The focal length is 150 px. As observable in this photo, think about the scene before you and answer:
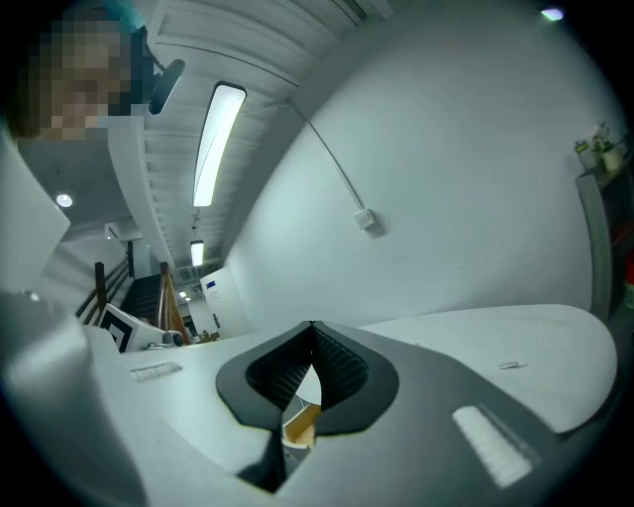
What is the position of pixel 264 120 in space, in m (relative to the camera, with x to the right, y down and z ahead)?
(-0.463, -1.211, 1.095)

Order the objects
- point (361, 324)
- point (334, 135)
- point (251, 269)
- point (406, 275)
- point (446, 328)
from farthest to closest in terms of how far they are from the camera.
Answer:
point (251, 269) > point (361, 324) > point (334, 135) > point (406, 275) > point (446, 328)

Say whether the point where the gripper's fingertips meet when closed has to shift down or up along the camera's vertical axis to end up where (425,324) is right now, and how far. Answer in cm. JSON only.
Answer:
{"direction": "down", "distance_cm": 29.0}

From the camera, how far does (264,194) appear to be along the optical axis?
4.724 feet

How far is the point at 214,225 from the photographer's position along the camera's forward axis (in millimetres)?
2315

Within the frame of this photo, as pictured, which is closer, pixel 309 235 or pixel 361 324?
pixel 361 324

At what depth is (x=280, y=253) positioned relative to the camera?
1417mm

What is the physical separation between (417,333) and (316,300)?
79.2cm

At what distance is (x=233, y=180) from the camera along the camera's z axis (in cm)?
164.4

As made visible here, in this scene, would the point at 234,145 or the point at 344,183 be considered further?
the point at 234,145

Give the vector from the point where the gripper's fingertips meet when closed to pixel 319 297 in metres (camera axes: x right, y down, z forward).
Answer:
(0.044, 0.324, 1.052)

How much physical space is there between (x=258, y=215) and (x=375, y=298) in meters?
1.44

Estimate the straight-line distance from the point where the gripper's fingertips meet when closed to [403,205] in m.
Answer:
0.74

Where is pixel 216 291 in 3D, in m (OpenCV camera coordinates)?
(-2.152, 0.908, 2.876)

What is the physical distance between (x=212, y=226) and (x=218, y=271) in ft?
3.69

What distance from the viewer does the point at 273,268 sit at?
5.128ft

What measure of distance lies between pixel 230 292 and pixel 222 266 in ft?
2.73

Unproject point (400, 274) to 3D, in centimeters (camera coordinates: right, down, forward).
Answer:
(44.4, 12.7, 70.8)

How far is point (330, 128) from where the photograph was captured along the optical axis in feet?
2.61

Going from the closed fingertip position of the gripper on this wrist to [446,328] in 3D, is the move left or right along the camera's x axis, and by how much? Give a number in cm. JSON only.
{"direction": "right", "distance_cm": 54.1}

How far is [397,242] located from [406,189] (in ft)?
0.85

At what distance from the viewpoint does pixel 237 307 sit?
9.182ft

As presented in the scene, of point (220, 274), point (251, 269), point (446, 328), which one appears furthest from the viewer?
point (220, 274)

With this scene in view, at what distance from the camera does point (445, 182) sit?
0.49 m

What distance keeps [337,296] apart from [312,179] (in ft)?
2.75

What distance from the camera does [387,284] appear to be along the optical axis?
76.4 cm
